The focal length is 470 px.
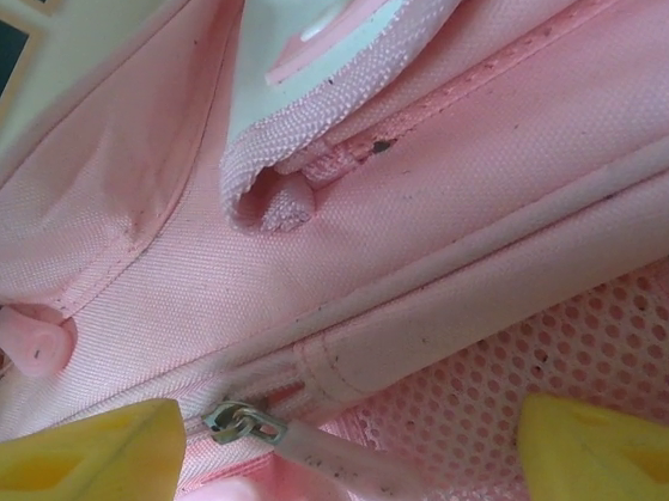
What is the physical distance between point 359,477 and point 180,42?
10.9 centimetres

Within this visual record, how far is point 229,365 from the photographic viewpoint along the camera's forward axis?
0.101 metres

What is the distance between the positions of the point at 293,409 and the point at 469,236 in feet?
0.165

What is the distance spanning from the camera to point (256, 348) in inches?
3.86

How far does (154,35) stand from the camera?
113mm

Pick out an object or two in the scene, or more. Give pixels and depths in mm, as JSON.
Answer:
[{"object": "metal zipper slider", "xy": [238, 420], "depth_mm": 97}]

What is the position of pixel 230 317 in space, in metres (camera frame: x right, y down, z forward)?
(-0.023, 0.015, 0.103)

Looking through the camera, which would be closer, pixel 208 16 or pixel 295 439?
pixel 295 439

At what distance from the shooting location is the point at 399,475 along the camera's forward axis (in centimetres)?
9.4

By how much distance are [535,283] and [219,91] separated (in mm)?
91

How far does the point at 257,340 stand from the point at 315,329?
1.4cm

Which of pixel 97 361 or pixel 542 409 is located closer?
pixel 542 409

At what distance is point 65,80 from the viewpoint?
23.82 inches

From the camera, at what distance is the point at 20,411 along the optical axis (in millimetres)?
131

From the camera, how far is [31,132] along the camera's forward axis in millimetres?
107

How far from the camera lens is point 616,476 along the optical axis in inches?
2.41

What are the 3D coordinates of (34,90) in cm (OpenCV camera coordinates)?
(-38.2, -20.4, 59.8)

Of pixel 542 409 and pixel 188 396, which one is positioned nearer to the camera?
pixel 542 409
